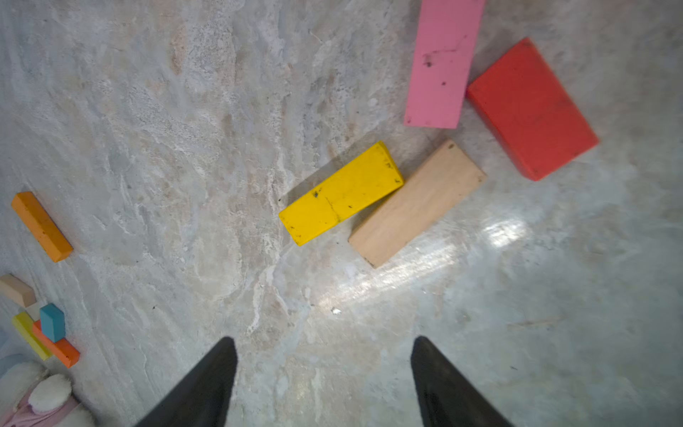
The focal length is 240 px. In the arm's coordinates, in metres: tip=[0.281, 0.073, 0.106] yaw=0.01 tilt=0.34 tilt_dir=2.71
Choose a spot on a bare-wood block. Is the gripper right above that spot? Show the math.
Bare-wood block: at (417, 203)
Where the gripper would land: (365, 249)
Gap right in the picture ≈ 0.031 m
Gap up in the picture ≈ 0.036 m
Picture right, in the arm's axes = (cos(yaw), sin(yaw)) = (cos(0.01), sin(0.01)) = (1.000, 0.010)
Picture up, in the arm's axes = (-sin(yaw), cos(yaw)) = (-0.010, 1.000)
Move = gap right × picture right + gap up × picture up = 0.031 × (1.000, 0.010) + 0.036 × (-0.010, 1.000) = (0.031, 0.036) m
Target = tip + move = (0.281, 0.073) + (0.031, 0.036) = (0.312, 0.109) m
Distance to move = √(0.031² + 0.036²) = 0.048 m
Lined up (within 0.02 m)? 0.048 ≥ 0.02, so no
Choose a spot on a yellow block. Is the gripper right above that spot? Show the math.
Yellow block: at (342, 194)
Where the gripper would land: (365, 249)
Gap right in the picture ≈ -0.019 m
Gap up in the picture ≈ 0.038 m
Picture right, in the arm's axes = (cos(yaw), sin(yaw)) = (cos(0.01), sin(0.01)) = (1.000, 0.010)
Picture up, in the arm's axes = (-sin(yaw), cos(yaw)) = (-0.010, 1.000)
Move = gap right × picture right + gap up × picture up = -0.019 × (1.000, 0.010) + 0.038 × (-0.010, 1.000) = (-0.019, 0.038) m
Target = tip + move = (0.281, 0.073) + (-0.019, 0.038) = (0.262, 0.111) m
Distance to move = √((-0.019)² + 0.038²) = 0.042 m
Lined up (within 0.02 m)? 0.042 ≥ 0.02, so no
